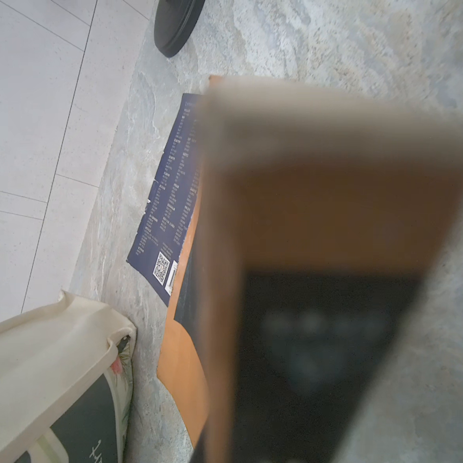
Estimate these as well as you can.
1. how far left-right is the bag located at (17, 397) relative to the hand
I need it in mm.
177 mm to the left
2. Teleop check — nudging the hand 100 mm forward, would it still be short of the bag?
no
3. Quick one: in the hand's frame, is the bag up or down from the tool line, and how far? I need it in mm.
96 mm down
